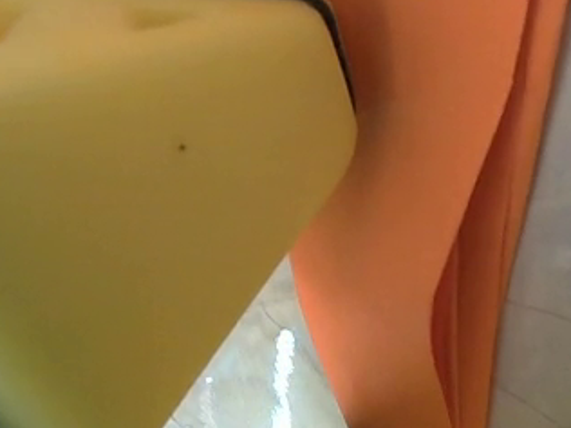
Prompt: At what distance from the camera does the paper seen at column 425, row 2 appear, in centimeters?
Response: 6.0cm.

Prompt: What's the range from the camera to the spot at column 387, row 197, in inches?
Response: 2.8in.

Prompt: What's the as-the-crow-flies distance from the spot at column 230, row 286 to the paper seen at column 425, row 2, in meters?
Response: 0.029m.

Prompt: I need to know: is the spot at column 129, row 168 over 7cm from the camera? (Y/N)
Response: N.

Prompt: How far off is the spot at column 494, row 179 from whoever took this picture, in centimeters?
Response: 6.1cm.

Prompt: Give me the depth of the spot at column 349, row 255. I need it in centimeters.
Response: 7.9cm.

